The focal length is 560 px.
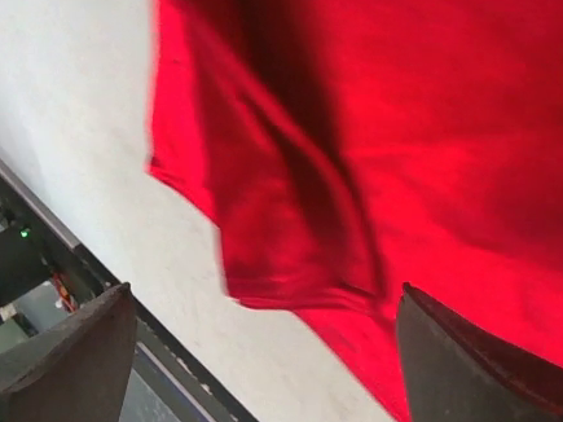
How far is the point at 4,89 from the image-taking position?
15.69 inches

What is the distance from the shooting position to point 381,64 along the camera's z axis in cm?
14.8

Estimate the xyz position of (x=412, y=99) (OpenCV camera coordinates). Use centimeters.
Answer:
(3.4, -2.9, 14.7)

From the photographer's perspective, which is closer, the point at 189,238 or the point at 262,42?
the point at 262,42

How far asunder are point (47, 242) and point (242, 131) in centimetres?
38.0

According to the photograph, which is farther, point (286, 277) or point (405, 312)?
point (286, 277)

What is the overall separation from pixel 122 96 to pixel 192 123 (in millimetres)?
66

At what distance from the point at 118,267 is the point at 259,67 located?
10.87 inches

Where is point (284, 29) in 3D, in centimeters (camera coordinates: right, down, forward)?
(0.1, -5.4, 16.7)

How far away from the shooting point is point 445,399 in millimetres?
107

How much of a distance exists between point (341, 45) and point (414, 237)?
0.201 ft

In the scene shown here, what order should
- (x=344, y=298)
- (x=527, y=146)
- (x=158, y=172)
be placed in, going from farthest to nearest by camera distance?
1. (x=158, y=172)
2. (x=344, y=298)
3. (x=527, y=146)

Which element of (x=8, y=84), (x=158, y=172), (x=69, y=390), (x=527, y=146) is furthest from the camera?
(x=8, y=84)

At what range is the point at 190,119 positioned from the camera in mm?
223

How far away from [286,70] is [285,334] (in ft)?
0.473

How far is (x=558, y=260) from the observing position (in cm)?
13.9

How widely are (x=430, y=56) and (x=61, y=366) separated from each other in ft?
0.350

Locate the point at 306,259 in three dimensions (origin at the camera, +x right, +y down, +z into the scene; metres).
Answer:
(0.009, 0.017, 0.199)

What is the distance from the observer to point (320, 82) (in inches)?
6.60

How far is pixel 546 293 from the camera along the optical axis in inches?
5.77

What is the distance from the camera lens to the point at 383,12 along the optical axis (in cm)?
14.0

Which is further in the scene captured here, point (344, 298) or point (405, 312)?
point (344, 298)

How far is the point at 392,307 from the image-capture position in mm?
196
